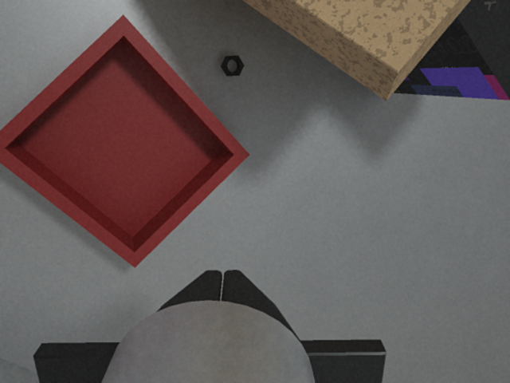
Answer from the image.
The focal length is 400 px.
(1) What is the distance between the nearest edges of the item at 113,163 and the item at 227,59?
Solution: 2.7cm
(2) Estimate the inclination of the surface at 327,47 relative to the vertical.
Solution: 0 degrees
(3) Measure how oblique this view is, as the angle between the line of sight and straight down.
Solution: 24 degrees
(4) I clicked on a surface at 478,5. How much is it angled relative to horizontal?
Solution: 0 degrees
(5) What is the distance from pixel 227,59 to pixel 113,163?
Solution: 10.1cm
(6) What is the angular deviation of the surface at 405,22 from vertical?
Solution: 53 degrees
